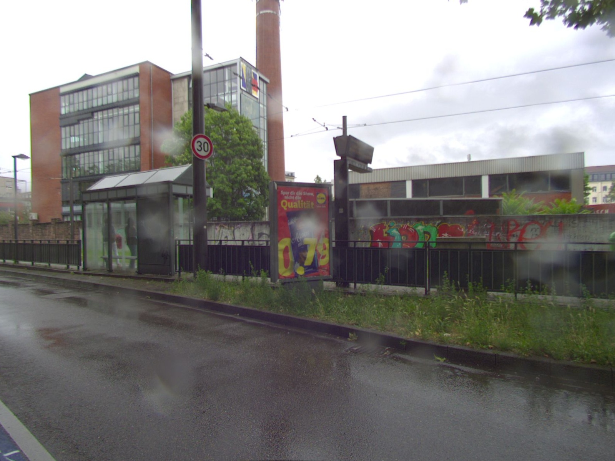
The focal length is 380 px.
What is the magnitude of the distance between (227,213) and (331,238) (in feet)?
83.2

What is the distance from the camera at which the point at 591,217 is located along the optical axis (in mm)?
15798

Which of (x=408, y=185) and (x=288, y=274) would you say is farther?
(x=408, y=185)

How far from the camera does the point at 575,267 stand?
249 inches

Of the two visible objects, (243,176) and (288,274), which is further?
(243,176)

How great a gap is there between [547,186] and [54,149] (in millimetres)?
47871

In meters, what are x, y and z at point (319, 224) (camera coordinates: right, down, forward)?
(0.22, -0.11, 7.54)

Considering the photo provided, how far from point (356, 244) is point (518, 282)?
2.90 meters

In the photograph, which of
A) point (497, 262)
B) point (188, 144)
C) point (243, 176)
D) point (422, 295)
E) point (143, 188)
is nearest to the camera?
point (497, 262)

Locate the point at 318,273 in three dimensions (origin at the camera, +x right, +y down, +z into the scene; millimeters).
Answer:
(217, 819, 7534)

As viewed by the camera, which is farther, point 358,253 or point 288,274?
point 358,253

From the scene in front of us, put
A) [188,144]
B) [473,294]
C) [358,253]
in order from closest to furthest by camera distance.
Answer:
[473,294] < [358,253] < [188,144]

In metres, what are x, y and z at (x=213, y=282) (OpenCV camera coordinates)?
(-2.05, 1.10, 8.20)

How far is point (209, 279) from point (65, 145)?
1694 inches

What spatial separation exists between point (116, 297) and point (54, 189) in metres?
41.4

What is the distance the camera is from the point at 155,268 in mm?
10509

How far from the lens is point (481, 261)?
691cm

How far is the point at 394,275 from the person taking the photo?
750 centimetres

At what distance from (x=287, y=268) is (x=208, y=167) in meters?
25.7

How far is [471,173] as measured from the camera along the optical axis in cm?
2202

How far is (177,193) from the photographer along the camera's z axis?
10469mm

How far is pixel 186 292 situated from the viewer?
847 centimetres

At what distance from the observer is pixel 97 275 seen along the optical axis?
11474 mm
